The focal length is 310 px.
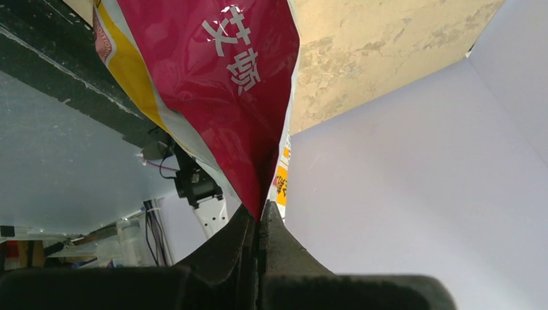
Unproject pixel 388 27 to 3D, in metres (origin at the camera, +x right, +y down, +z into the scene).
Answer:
(0.216, -0.242, 0.579)

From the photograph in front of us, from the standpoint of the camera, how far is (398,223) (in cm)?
81.3

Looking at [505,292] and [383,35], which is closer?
[383,35]

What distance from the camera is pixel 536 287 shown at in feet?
2.36

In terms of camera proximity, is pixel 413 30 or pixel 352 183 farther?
pixel 352 183

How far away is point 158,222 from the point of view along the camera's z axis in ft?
3.07

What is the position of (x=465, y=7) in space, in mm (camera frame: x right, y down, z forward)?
(391, -302, 621)

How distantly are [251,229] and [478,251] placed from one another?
0.86m

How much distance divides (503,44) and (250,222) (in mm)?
897

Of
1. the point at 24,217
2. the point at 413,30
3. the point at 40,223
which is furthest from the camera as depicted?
the point at 40,223

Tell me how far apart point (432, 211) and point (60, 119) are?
0.83 meters

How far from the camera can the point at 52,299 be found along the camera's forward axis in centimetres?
3.1

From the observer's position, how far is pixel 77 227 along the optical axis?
0.90 metres

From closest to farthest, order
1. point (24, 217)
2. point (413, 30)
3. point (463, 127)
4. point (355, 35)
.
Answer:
point (355, 35) < point (413, 30) < point (24, 217) < point (463, 127)

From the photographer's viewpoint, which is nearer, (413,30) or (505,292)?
(413,30)

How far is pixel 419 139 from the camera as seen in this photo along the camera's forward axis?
86.2 cm

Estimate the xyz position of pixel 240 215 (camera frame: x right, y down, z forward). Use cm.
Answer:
(-1.2, 2.2, 11.6)

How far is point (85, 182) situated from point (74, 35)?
41.6 cm

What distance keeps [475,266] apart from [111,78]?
877mm

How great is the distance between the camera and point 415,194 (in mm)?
825

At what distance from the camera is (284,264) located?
0.245ft

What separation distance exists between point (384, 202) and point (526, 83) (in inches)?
17.40

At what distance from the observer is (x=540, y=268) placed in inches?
28.67
